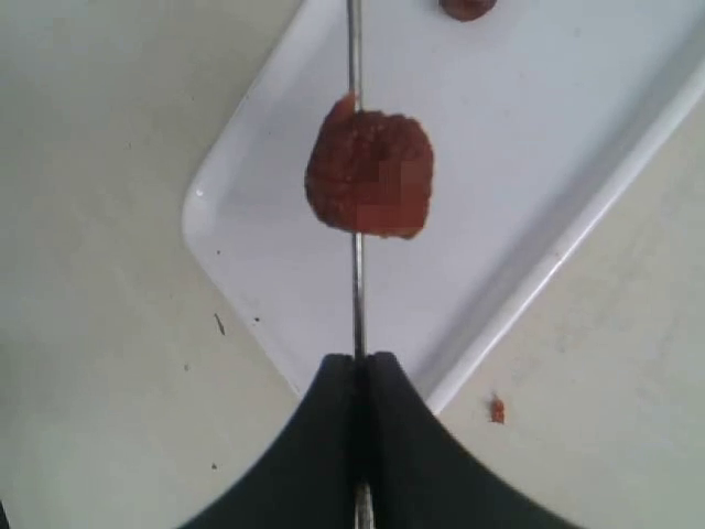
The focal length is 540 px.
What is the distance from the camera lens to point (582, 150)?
201 mm

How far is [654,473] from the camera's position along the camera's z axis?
169mm

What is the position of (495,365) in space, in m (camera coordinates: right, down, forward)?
(0.054, 0.045, 0.203)

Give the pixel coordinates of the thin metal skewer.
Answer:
(355, 66)

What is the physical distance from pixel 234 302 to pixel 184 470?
0.294 feet

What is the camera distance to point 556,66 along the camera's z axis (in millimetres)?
213

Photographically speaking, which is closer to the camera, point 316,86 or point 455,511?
point 455,511

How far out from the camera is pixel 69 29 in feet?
1.513

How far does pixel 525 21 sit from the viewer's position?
0.224m

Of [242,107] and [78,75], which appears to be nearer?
[242,107]

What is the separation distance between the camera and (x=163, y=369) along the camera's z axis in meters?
0.306

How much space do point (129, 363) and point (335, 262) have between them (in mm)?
156

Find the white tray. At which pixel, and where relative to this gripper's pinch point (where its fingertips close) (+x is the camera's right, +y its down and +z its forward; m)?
(529, 165), offset (0.067, -0.064, 0.090)

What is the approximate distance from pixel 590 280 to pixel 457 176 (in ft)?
0.219

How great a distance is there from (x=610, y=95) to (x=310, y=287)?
0.148 meters

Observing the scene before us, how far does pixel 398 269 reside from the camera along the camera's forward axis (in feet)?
0.763

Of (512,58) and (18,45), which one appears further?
(18,45)

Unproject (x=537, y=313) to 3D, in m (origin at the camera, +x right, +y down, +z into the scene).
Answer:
(0.068, 0.026, 0.198)

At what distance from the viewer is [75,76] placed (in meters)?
0.439
